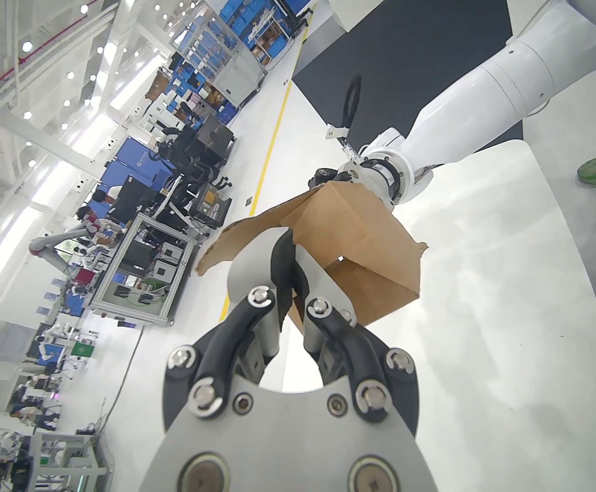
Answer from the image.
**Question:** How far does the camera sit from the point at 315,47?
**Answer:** 0.880 metres

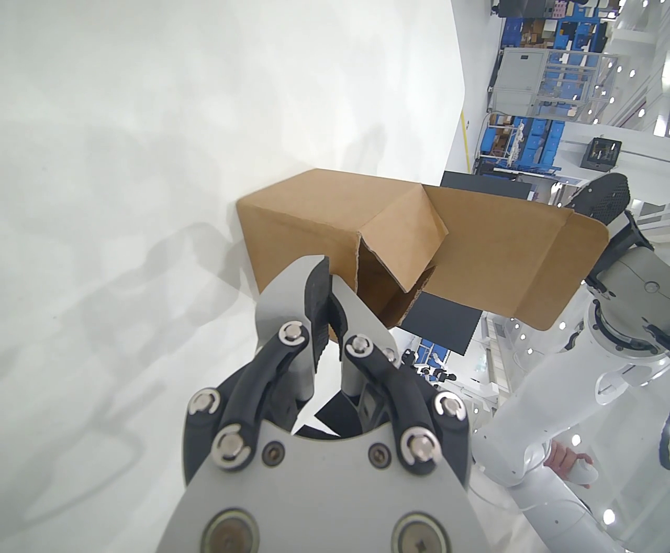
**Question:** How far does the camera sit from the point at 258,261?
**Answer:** 0.164 metres

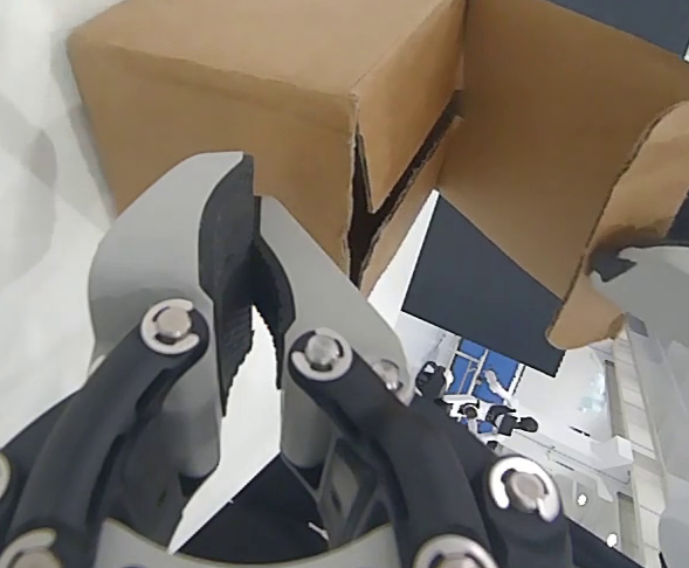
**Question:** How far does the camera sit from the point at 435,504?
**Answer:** 0.071 metres

